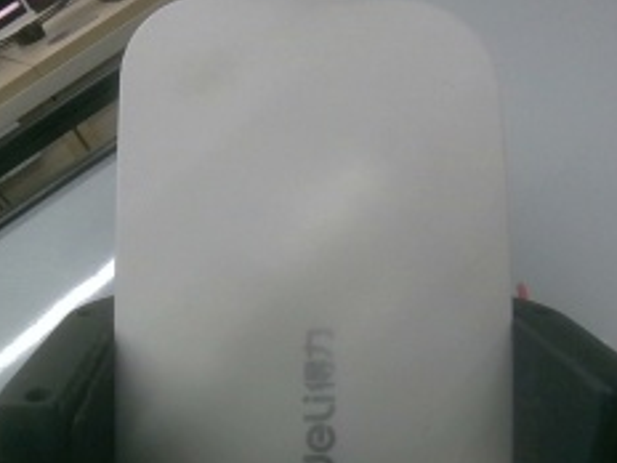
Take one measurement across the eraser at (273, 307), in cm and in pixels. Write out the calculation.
Real size ≈ 6.1 cm
Endpoints: (115, 309), (509, 305)
Size in pixels = √((509 - 115)² + (309 - 305)²) = 394 px
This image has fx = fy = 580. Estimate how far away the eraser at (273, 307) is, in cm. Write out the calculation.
Depth = focal length × real size / size in pixels = 580 × 6.1 / 394 = 9.0 cm
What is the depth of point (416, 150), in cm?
9.2
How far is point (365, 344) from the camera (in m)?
0.088
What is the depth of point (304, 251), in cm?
8.9
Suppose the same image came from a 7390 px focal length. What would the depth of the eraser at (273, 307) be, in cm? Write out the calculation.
Depth = focal length × real size / size in pixels = 7390 × 6.1 / 394 = 114.4 cm
